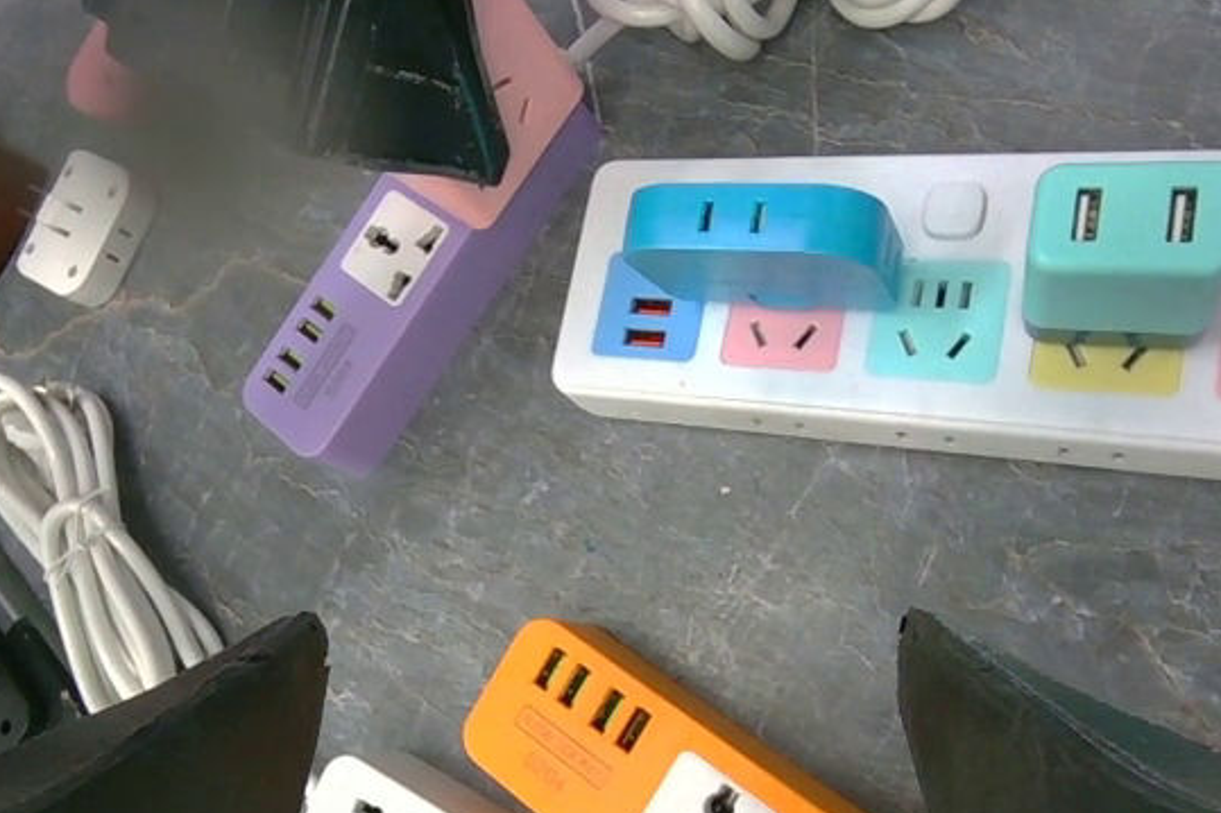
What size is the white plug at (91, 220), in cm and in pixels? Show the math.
Physical span ≈ 6.4 cm
Endpoints: (58, 295), (117, 165)
Apparent span = √((117 - 58)² + (295 - 165)²) = 143 px
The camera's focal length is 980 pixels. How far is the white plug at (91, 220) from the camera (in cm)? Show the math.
Distance from the camera = focal length × physical span / apparent span = 980 × 6.4 / 143 = 43.9 cm
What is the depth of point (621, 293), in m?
0.300
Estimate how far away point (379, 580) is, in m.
0.353
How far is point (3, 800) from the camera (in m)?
0.079
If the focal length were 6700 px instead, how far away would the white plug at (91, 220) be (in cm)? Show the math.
Distance from the camera = focal length × physical span / apparent span = 6700 × 6.4 / 143 = 299.9 cm
